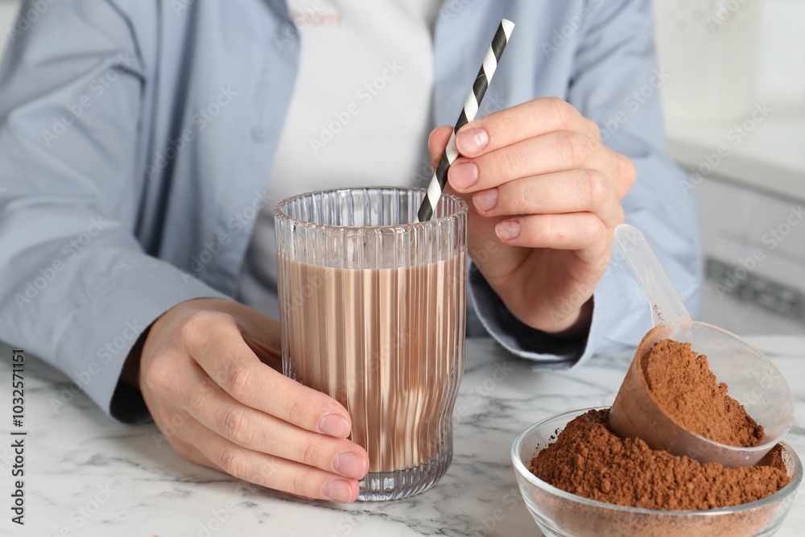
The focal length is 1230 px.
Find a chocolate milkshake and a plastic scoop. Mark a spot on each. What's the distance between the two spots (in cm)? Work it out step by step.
Chocolate milkshake: at (378, 321), depth ≈ 52.0 cm
Plastic scoop: at (720, 360), depth ≈ 53.3 cm
Difference in the image plane ≈ 14.9 cm
Depth difference = 53.3 - 52.0 = 1.3 cm
Total distance = √(difference in the image plane² + depth difference²) = √(14.9² + 1.3²) = 15.0 cm
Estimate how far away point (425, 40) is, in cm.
82.4
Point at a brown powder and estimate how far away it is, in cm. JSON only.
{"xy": [647, 470], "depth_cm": 48.0}
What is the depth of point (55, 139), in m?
0.773
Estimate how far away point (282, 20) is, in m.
0.819
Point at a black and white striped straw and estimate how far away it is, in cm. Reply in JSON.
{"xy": [465, 118], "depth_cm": 55.0}
